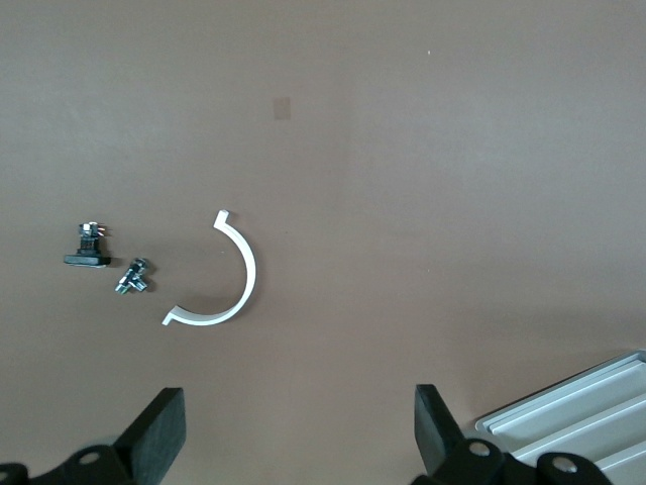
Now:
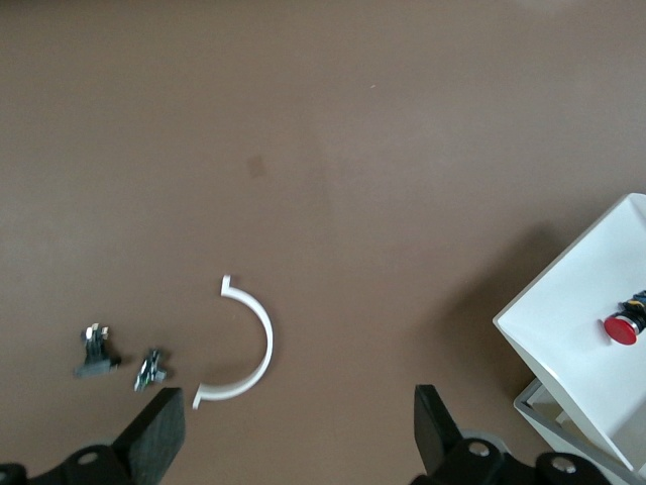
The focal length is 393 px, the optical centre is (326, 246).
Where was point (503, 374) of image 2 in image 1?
[474, 391]
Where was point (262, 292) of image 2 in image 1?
[255, 236]
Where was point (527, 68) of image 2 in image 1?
[616, 72]
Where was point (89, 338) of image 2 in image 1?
[85, 232]
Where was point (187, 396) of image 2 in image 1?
[160, 312]
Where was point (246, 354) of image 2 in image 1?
[225, 290]
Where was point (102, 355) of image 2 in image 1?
[94, 251]
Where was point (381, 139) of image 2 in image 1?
[420, 113]
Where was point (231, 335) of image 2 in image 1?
[215, 269]
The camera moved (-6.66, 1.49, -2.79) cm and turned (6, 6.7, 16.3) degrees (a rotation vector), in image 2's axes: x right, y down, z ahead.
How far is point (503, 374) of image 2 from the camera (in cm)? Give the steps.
Same point in image 1: (474, 391)
Lens distortion: small
Corrected for the turn = (474, 391) rotated by (-6, -6.7, -16.3) degrees = (468, 390)
Disparity in x = 468 - 503 = -35 px
Pixels from centre = 468 - 326 = 142 px
Depth = (focal length × move right - pixels from centre × move ahead) / disparity = (393 × (-6.66) - 142 × (-2.79)) / (-35) = (-2617.38 - (-396.18)) / (-35) = -2221.2 / (-35) = 63.5 cm
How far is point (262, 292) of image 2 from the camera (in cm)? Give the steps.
Same point in image 1: (255, 236)
Lens distortion: small
Corrected for the turn = (255, 236) rotated by (-6, -6.7, -16.3) degrees = (212, 305)
Disparity in x = 212 - 262 = -50 px
Pixels from centre = 212 - 326 = -114 px
Depth = (focal length × move right - pixels from centre × move ahead) / disparity = (393 × (-6.66) - (-114) × (-2.79)) / (-50) = (-2617.38 - 318.06) / (-50) = -2935.44 / (-50) = 58.7 cm
